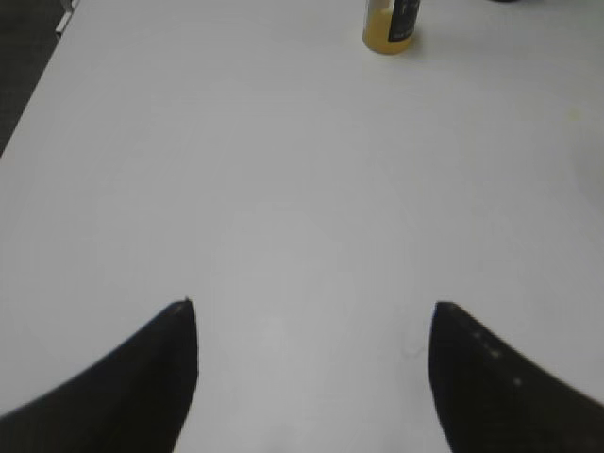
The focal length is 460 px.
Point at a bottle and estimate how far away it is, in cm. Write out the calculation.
Location: (389, 18)
Endpoints: (364, 26), (413, 26)
Span in the image = 413 − 364 = 49 px
Real span ≈ 4.6 cm
Distance = focal length × real span / span in the image = 460 × 4.6 / 49 = 43.2 cm
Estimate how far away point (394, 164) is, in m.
0.38
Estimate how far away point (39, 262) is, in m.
0.34
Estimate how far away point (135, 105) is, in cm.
42.8
